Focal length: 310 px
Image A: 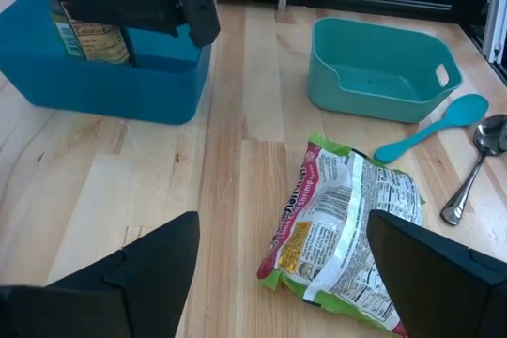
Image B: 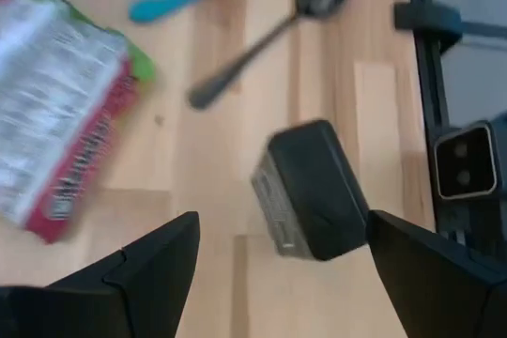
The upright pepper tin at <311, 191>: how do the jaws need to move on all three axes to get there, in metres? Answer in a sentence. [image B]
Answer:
Move 0.010 m to the right, 0.006 m up and 0.017 m forward.
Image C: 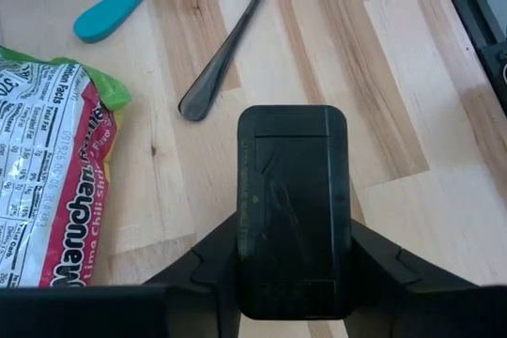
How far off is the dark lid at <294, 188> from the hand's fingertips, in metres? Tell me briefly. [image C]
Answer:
Something like 0.033 m.
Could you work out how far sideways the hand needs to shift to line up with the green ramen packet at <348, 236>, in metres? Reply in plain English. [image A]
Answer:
For the green ramen packet at <348, 236>: 0.048 m to the right.
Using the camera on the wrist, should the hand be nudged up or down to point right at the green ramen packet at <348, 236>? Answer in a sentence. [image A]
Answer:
Shift down, then it points at the green ramen packet at <348, 236>.
